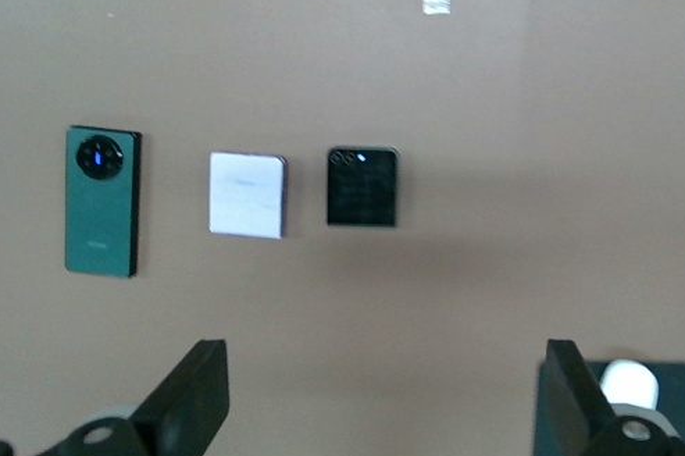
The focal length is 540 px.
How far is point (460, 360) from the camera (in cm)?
59.0
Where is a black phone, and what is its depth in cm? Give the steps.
Pixel: (363, 174)
Opposite edges: (361, 148), (361, 225)
Span in the image = 225 - 148 = 77 px
True span ~ 8.2 cm
Distance = focal length * true span / span in the image = 540 * 8.2 / 77 = 57.5 cm
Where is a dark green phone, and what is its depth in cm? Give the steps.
Pixel: (100, 156)
Opposite edges: (99, 274), (104, 129)
Span in the image = sqrt((104 - 99)**2 + (274 - 129)**2) = 145 px
True span ~ 15.6 cm
Distance = focal length * true span / span in the image = 540 * 15.6 / 145 = 58.1 cm
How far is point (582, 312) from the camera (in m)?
0.582
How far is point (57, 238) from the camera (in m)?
0.569
